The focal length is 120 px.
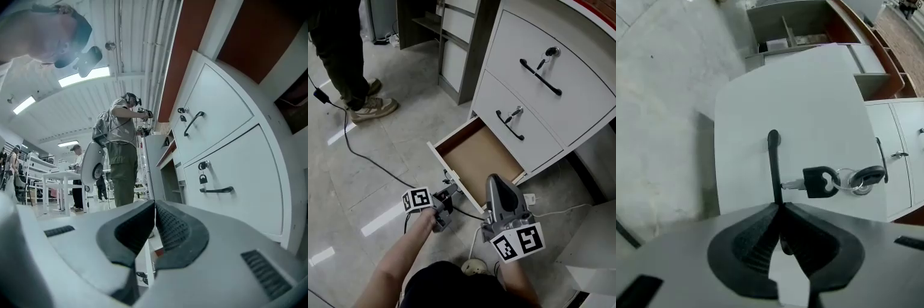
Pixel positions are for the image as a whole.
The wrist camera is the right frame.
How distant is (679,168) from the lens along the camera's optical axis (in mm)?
174

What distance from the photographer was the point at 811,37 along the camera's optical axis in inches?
35.77

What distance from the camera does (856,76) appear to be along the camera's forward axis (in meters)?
0.41

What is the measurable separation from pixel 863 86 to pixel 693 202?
79.0 centimetres

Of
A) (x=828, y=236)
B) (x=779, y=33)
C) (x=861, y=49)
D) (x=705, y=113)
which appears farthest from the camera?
(x=779, y=33)

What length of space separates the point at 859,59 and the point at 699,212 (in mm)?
804

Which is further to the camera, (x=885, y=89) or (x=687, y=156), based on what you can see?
(x=885, y=89)

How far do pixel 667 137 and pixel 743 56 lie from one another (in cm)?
58.0

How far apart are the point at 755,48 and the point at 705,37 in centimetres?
87.2

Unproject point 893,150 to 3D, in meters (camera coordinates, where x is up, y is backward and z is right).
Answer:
(0.001, -0.241, 0.319)

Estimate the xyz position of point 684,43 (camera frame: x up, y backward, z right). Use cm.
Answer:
(21.1, -16.7, -17.4)

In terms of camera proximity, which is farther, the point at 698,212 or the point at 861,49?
the point at 861,49

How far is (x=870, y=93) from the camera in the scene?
1.747 ft

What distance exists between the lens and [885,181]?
230mm

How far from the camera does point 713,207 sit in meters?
0.24

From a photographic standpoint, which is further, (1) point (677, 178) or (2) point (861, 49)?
(2) point (861, 49)

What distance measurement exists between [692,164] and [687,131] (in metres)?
0.06

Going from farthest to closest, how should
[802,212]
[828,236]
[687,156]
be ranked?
[687,156] > [802,212] > [828,236]

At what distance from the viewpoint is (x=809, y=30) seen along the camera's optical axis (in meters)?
0.81

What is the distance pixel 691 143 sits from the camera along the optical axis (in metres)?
0.20

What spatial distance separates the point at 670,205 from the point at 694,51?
0.29 meters

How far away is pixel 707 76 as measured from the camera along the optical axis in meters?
0.25

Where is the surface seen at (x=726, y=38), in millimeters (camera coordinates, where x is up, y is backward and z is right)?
(410, -334, -165)
